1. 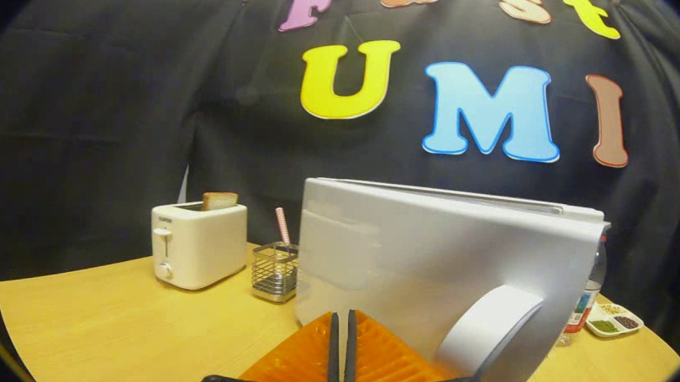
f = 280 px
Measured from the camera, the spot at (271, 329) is 34.1 centimeters away.
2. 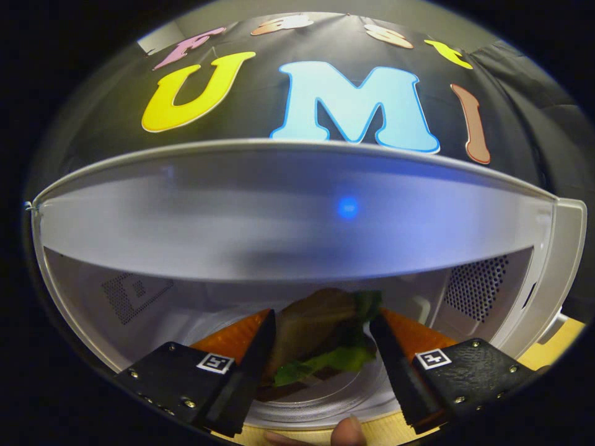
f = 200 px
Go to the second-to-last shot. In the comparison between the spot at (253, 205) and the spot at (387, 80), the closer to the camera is the spot at (387, 80).
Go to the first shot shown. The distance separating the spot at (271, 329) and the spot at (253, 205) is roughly 55.6 centimeters.
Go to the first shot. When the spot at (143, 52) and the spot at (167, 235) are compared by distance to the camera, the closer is the spot at (167, 235).
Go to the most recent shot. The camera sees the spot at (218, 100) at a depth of 34.6 centimeters.
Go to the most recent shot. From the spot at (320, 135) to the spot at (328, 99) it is 10.3 centimeters.
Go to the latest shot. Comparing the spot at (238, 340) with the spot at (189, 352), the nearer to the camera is the spot at (189, 352).
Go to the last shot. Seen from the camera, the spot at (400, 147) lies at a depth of 33.5 centimeters.
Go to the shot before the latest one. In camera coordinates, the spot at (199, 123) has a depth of 93.5 centimeters.
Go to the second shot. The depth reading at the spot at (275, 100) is 34.6 centimeters.
